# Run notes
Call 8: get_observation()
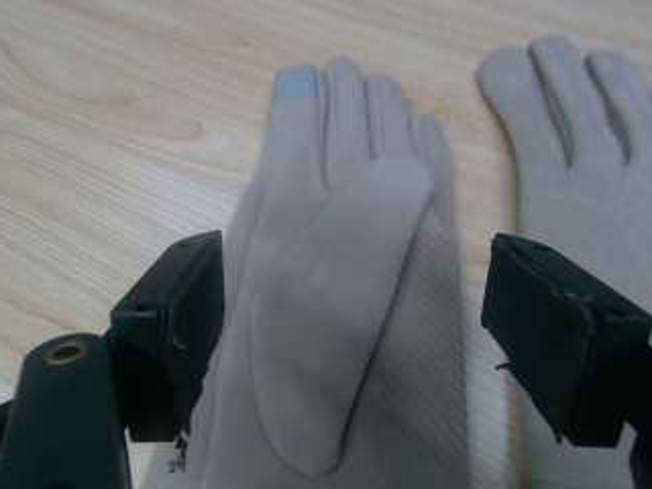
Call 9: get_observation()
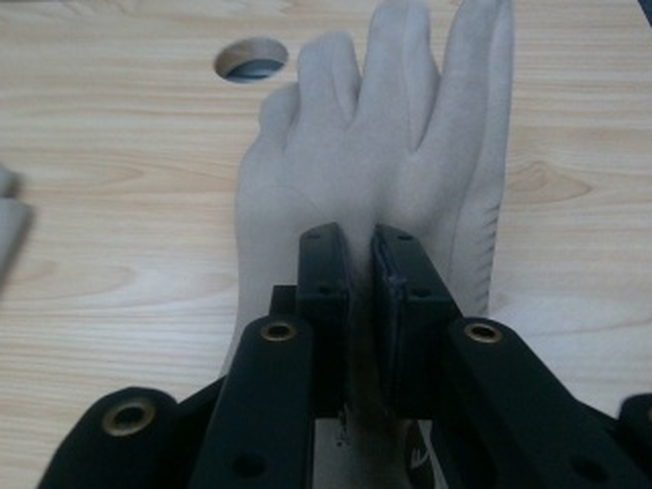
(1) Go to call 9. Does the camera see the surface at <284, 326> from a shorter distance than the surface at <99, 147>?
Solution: yes
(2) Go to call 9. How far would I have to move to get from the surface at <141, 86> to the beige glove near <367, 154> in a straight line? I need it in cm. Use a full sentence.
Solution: The straight-line distance between the surface at <141, 86> and the beige glove near <367, 154> is 20.1 cm.
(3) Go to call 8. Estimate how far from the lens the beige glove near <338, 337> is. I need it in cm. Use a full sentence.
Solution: From the lens, the beige glove near <338, 337> is about 12.8 cm away.
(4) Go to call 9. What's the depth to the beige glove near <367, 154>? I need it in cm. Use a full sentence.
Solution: The beige glove near <367, 154> is at a depth of 15.1 cm.
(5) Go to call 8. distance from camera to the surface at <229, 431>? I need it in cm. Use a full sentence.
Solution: The surface at <229, 431> sits 11.9 cm from the camera.
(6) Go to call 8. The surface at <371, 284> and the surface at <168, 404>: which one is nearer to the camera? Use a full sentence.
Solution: Comparing how far the surface at <371, 284> and the surface at <168, 404> are from the camera, the nearer is the surface at <168, 404>.
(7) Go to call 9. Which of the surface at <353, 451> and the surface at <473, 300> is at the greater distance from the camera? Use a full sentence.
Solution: Comparing the surface at <473, 300> and the surface at <353, 451>, the more distant object is the surface at <473, 300>.
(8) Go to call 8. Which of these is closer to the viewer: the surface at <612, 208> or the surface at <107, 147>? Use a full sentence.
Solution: The surface at <612, 208> and the surface at <107, 147> differ in depth, and the closer of them is the surface at <612, 208>.
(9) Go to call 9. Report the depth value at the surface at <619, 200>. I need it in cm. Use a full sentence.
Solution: The distance between the lens and the surface at <619, 200> is 21.3 cm.
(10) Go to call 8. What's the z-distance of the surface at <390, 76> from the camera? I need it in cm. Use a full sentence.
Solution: The distance from the camera to the surface at <390, 76> is 21.5 cm.
